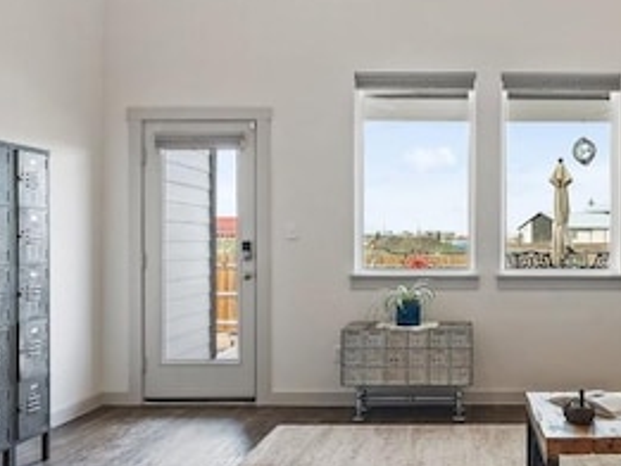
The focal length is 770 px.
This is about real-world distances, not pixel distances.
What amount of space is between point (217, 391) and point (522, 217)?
2.65 m

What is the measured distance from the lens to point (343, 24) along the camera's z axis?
5.86m

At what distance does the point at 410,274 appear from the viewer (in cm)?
570

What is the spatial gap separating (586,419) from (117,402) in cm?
400

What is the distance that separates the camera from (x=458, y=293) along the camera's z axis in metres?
5.64

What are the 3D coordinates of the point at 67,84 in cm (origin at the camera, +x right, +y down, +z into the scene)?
(-157, -100, 576)

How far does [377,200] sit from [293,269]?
0.81m

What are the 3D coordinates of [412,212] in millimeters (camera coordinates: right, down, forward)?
(797, -153, 5850)

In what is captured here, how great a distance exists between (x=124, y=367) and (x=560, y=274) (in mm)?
3318

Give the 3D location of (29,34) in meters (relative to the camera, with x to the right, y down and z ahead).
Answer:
(-1.66, -1.22, 5.33)

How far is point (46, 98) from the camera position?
5.51 m

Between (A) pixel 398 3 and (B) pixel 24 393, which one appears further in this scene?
(A) pixel 398 3

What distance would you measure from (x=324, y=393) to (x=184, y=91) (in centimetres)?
248

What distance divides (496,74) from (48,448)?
3800 mm

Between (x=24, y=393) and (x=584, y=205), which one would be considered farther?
(x=584, y=205)

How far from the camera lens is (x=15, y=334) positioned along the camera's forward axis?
437 centimetres

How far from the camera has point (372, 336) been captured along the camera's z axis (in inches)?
209

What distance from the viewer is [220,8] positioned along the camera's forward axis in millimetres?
6054

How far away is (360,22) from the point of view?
5833 mm

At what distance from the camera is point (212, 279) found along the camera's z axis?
6092mm

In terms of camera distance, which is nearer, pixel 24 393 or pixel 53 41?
pixel 24 393
